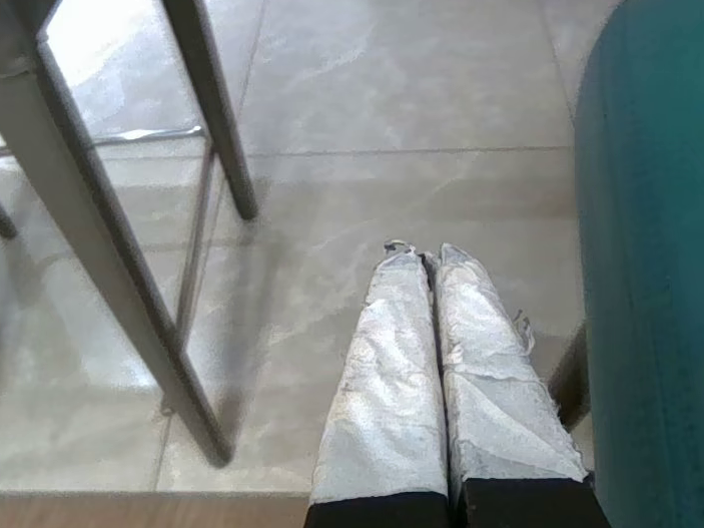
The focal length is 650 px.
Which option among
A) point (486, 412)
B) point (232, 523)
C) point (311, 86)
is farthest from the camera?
point (311, 86)

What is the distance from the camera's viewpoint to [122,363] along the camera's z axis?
35.12 inches

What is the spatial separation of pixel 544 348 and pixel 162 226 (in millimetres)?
623

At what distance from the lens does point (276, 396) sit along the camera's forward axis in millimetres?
841

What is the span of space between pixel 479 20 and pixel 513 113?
32.8 cm

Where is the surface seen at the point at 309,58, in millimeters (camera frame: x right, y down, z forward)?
(-85, -417, 1356)

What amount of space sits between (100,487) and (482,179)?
731mm

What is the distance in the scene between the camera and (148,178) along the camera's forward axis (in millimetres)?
1142

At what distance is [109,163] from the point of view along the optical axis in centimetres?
117.3

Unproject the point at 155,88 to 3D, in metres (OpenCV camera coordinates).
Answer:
(-0.389, -0.346, 1.318)

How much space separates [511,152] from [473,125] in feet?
0.32

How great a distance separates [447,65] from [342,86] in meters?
0.21

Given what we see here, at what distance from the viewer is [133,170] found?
3.794ft

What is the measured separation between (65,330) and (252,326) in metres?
0.27

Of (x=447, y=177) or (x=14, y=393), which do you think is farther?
(x=447, y=177)

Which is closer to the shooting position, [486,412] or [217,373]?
[486,412]

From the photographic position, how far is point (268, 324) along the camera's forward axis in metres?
0.92

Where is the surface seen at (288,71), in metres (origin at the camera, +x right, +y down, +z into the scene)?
(-0.126, -0.383, 1.328)

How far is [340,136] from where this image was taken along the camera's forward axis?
1.18 meters

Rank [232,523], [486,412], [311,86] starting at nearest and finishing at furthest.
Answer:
[486,412] → [232,523] → [311,86]

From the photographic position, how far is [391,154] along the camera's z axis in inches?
44.95

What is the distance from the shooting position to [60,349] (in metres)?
0.91
